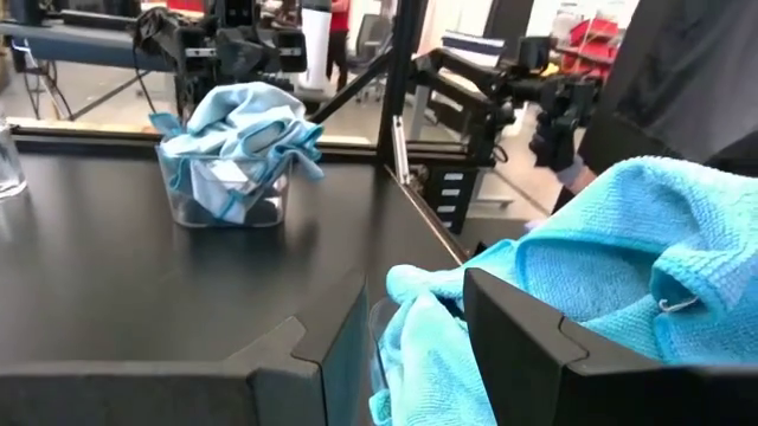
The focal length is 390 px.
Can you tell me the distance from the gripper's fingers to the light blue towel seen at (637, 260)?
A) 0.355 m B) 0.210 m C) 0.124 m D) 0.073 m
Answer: C
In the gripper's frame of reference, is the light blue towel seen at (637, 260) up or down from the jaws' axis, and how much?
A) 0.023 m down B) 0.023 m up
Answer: A
